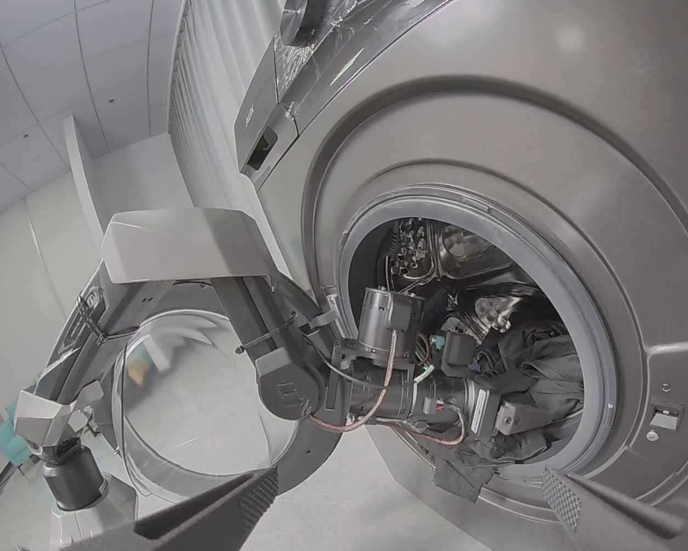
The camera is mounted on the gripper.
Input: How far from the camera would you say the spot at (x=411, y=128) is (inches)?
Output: ~7.2 in
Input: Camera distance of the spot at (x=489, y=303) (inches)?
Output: ~21.1 in
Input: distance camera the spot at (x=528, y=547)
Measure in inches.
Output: ~9.2 in
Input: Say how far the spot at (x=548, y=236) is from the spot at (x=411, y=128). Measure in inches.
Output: ~4.5 in
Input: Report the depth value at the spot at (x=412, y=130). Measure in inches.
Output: ~7.2 in
